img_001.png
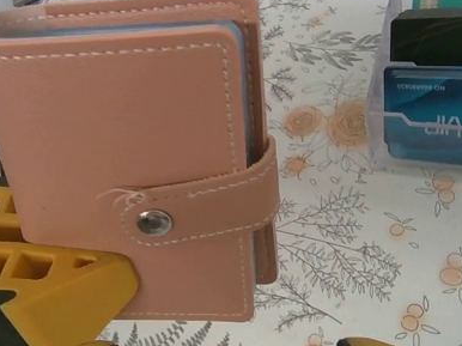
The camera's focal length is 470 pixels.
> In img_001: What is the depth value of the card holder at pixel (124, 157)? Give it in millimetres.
Roughly 125 mm.
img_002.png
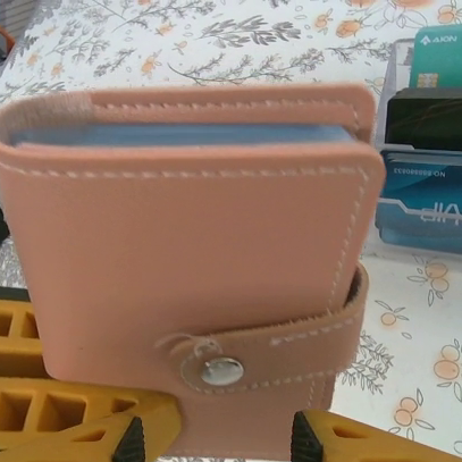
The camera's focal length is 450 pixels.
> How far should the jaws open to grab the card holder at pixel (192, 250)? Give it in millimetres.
Roughly 73 mm.
